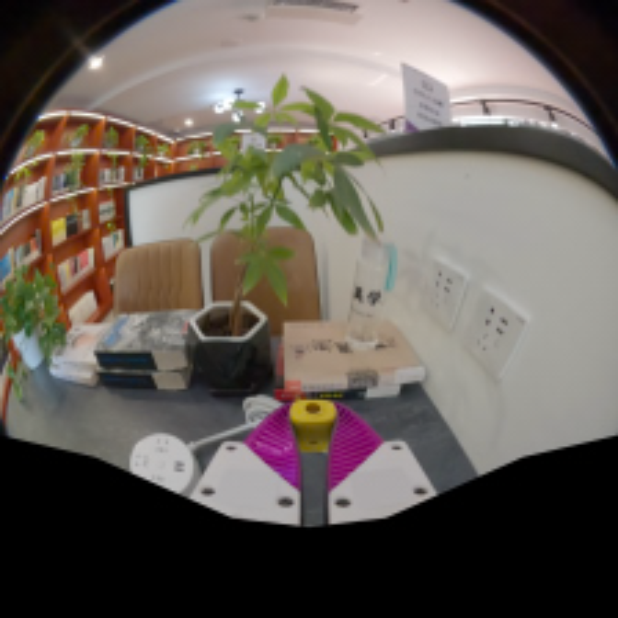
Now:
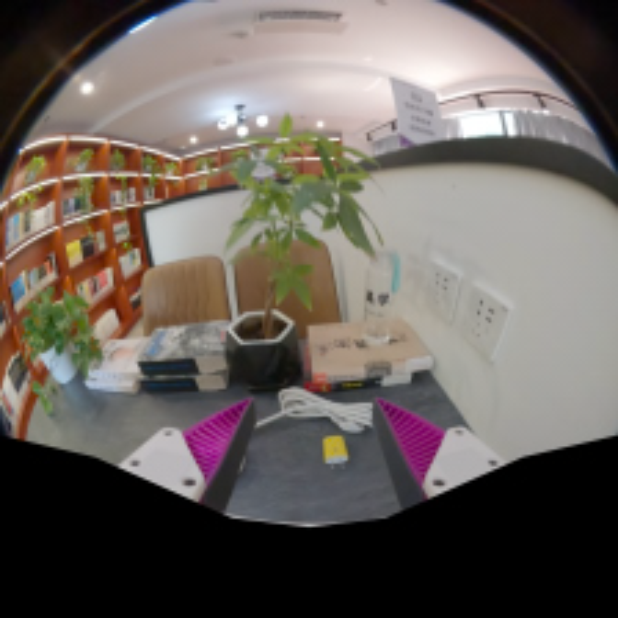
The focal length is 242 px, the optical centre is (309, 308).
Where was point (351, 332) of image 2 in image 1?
[333, 333]
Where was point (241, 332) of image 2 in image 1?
[205, 325]
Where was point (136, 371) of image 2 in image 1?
[93, 361]
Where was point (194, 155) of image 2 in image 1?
[188, 139]
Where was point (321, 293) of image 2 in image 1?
[302, 287]
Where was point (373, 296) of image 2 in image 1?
[362, 293]
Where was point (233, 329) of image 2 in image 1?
[195, 321]
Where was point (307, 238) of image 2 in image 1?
[289, 217]
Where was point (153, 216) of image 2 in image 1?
[135, 195]
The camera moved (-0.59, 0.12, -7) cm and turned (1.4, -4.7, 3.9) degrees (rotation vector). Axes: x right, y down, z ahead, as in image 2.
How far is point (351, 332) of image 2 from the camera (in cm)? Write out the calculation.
In image 1: (333, 333)
Lens distortion: small
Corrected for the turn = (333, 333) rotated by (-1.4, 4.7, -3.9) degrees = (355, 337)
Disparity in y = 337 − 332 = 5 px, too small to triangulate
Estimated depth ≈ 52.2 cm
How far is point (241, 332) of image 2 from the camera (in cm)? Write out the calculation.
In image 1: (205, 325)
Lens distortion: too large to triangulate
Estimated depth ≈ 46.5 cm
